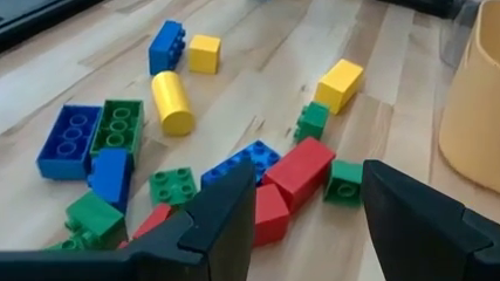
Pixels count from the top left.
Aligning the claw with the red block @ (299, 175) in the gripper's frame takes 1.0 cm right and 8.8 cm down.
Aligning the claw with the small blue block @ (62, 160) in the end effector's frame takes 16.4 cm left and 6.9 cm down.
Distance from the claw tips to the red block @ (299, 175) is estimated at 18.6 cm.
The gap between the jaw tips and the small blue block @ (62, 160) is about 23.3 cm.
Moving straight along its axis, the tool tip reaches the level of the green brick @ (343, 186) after 17.0 cm.
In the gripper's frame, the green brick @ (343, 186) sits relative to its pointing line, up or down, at 10.2 cm down.
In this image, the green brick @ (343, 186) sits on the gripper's right.
